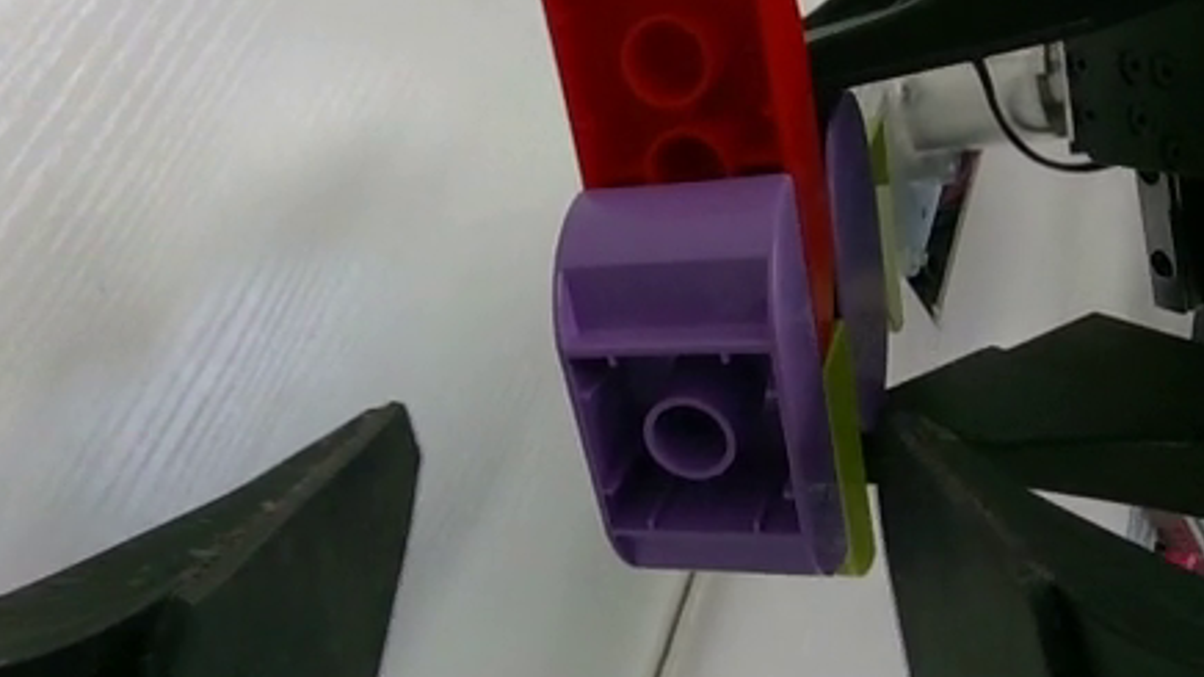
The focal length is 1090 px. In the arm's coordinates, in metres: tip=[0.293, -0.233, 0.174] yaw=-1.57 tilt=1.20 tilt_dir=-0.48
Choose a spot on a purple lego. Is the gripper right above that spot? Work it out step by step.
Purple lego: pixel (688, 352)
Spot straight below the gripper: (640, 434)
Error right in the picture ≈ -0.001 m
Error up in the picture ≈ 0.011 m
Picture right, in the arm's axes = (cos(yaw), sin(yaw)) = (cos(-1.57), sin(-1.57)) = (0.001, -1.000)
Picture up, in the arm's axes = (-sin(yaw), cos(yaw)) = (1.000, 0.001)
Move = error right * picture right + error up * picture up = -0.001 * (0.001, -1.000) + 0.011 * (1.000, 0.001) = (0.011, 0.001) m
New position = tip + move = (0.293, -0.233) + (0.011, 0.001) = (0.304, -0.232) m
Distance to move = sqrt(0.011^2 + 0.001^2) = 0.011 m
Lined up (within 0.02 m)? 0.011 < 0.02, so yes
